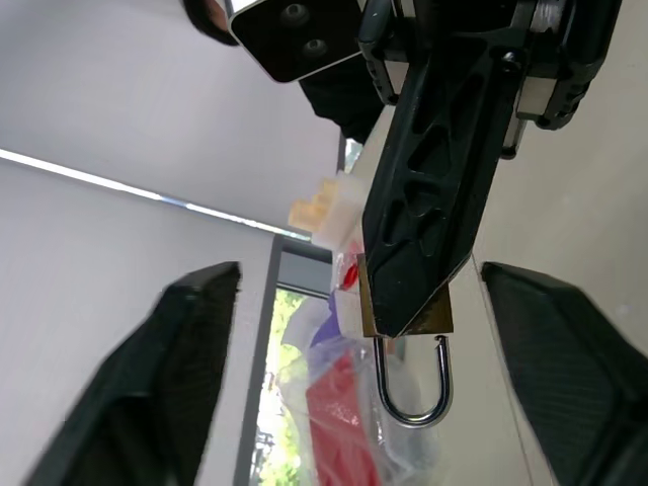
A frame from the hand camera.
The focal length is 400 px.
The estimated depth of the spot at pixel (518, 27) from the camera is 94 mm.
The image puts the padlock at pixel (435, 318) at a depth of 101 mm.
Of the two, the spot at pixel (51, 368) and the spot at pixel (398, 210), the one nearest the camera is the spot at pixel (398, 210).
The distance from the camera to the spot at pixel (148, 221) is 1014 mm.
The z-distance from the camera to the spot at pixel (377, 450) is 333 mm.
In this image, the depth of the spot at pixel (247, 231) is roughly 1091 mm.
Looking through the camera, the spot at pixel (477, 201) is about 95 mm away.
